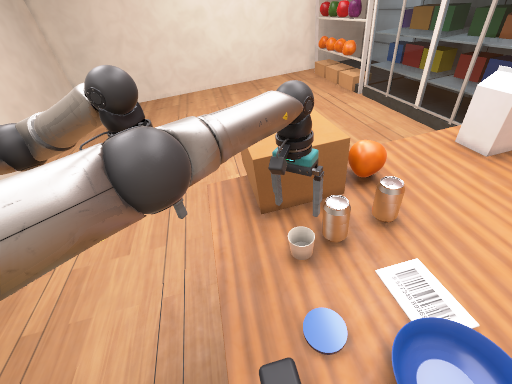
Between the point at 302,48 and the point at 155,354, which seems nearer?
the point at 155,354

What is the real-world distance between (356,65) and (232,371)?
555.4cm

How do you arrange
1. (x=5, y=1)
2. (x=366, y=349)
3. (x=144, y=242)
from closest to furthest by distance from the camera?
(x=366, y=349) < (x=144, y=242) < (x=5, y=1)

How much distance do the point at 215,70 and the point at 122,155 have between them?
5.64m

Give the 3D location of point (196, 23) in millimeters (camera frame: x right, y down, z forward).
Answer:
(-1124, -3184, 4669)

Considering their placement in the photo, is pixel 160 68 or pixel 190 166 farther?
pixel 160 68

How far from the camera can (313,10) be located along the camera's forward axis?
4.96m

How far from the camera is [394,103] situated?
3237mm

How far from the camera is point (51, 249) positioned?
0.578 ft

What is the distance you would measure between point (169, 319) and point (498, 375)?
4.715 ft

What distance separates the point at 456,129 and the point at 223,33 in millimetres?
4994

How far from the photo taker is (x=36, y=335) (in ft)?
4.78

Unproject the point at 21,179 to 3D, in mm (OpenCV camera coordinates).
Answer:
(-167, -9, 176)

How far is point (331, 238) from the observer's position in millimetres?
640

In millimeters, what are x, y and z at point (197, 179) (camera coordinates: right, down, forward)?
(-68, -14, 286)

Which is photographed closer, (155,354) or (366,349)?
(366,349)

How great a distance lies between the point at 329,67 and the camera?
4.53 meters

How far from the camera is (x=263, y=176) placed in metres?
0.69

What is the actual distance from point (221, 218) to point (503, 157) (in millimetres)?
979

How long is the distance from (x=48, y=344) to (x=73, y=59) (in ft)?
16.72

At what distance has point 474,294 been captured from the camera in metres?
0.51

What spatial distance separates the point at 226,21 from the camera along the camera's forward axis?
4752 millimetres

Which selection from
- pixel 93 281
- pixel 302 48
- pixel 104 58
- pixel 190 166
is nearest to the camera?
pixel 190 166
